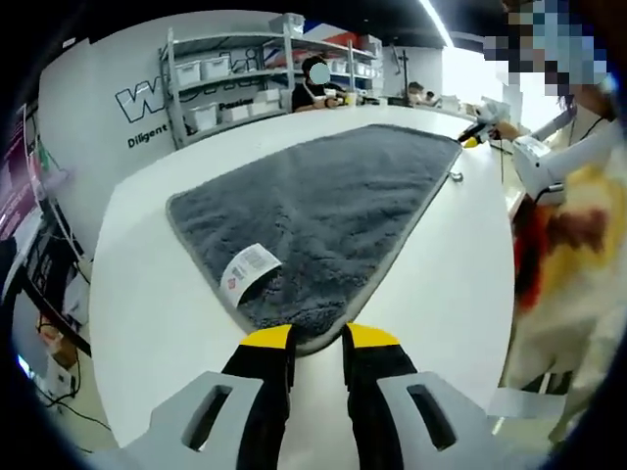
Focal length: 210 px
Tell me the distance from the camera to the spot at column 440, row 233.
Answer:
Approx. 19.0 centimetres.
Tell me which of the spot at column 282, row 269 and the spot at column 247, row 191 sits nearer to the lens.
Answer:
The spot at column 282, row 269.
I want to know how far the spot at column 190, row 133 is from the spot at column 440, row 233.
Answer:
Approx. 245.2 centimetres.
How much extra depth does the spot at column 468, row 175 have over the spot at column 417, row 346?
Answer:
Approx. 19.8 centimetres.
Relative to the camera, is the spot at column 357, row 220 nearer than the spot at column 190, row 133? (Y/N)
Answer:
Y.
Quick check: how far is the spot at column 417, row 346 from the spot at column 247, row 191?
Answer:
Approx. 27.9 centimetres.
